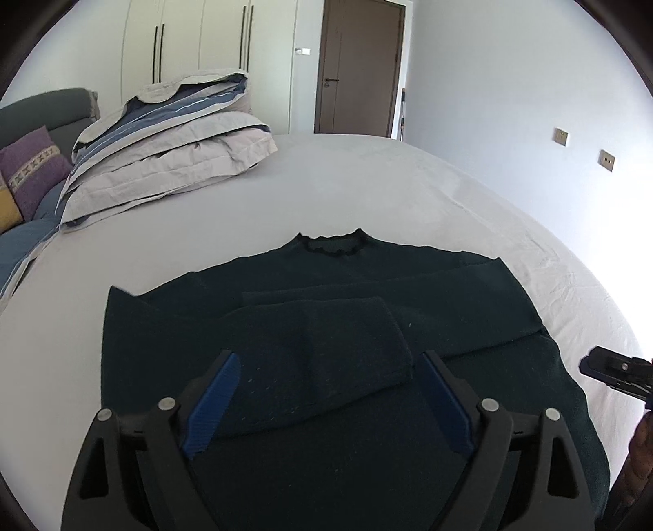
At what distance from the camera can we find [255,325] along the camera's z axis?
0.237m

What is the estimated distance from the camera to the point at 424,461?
146 millimetres

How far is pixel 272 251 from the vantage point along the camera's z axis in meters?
0.339

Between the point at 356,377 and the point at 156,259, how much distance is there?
0.336 meters

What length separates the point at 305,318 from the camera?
248 millimetres

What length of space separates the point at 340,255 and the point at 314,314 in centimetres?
11.4

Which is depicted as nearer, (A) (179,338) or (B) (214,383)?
(B) (214,383)

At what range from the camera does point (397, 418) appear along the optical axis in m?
0.177

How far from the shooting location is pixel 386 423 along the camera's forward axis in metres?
0.173

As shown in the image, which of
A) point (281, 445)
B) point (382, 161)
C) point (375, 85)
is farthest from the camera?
point (375, 85)

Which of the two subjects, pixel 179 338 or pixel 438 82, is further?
pixel 438 82

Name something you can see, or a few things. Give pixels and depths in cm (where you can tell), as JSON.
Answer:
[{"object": "white bed sheet", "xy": [367, 184], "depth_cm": 58.5}, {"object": "dark green sweater", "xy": [429, 286], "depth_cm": 29.7}, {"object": "brown door", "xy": [359, 65]}, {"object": "purple cushion", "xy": [29, 172]}]

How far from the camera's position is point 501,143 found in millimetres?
1151

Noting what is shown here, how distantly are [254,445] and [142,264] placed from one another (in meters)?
0.322

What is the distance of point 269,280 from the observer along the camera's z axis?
0.292 meters

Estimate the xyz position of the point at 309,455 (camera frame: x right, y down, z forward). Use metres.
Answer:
(-0.013, 0.126, 0.151)

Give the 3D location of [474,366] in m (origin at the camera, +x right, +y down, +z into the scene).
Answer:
(0.150, 0.085, 0.212)

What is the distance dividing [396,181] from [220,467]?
68.9 centimetres
